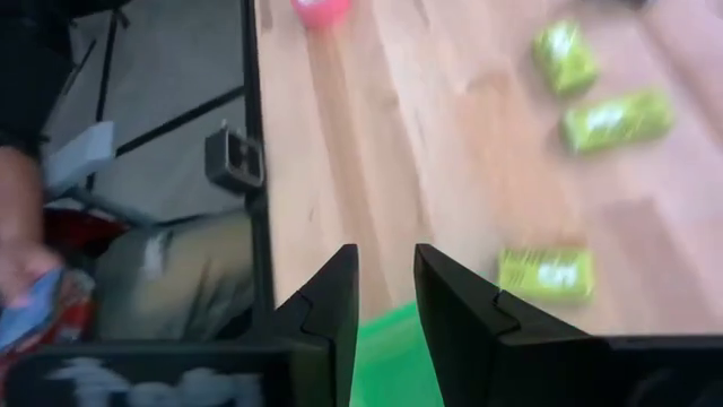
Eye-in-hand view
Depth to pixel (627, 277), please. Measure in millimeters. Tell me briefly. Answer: Seen from the camera, pixel (627, 277) lies at a depth of 214 mm.
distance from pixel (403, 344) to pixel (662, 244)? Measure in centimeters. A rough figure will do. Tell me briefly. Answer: Measured in 3D, the distance from pixel (403, 344) to pixel (662, 244) is 17 cm.
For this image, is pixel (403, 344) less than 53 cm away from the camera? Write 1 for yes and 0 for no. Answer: 1
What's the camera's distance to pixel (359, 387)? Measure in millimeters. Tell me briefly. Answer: The estimated depth of pixel (359, 387) from the camera is 254 mm.
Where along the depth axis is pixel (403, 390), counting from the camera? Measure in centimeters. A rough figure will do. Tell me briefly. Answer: The range from the camera to pixel (403, 390) is 24 cm.
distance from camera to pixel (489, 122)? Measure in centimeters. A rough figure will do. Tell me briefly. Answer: The distance from the camera to pixel (489, 122) is 28 cm.
